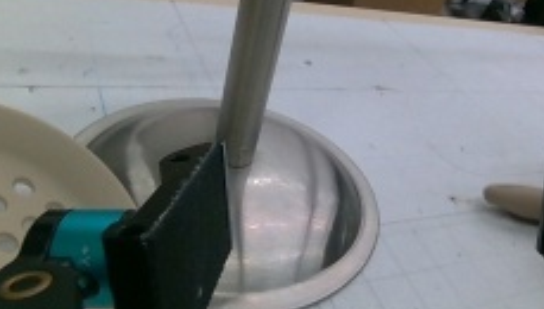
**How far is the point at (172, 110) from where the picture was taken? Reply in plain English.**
The depth of the point at (172, 110) is 289mm.

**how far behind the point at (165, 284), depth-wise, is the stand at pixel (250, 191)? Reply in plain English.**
Depth-wise, the stand at pixel (250, 191) exceeds the point at (165, 284) by 171mm.

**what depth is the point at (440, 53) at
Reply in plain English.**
From where the picture was taken, the point at (440, 53) is about 447mm away.

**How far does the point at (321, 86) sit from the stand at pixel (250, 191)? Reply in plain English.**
The straight-line distance between the stand at pixel (250, 191) and the point at (321, 86) is 132mm.

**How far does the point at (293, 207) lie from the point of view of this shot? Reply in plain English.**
From where the picture was taken, the point at (293, 207) is about 244mm away.

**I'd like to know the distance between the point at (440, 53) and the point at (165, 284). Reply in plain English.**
The point at (165, 284) lies at a distance from the point at (440, 53) of about 422mm.

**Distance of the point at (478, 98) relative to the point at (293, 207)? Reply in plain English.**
The point at (293, 207) and the point at (478, 98) are 221mm apart.

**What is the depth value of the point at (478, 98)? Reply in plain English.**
The point at (478, 98) lies at roughly 389mm from the camera.

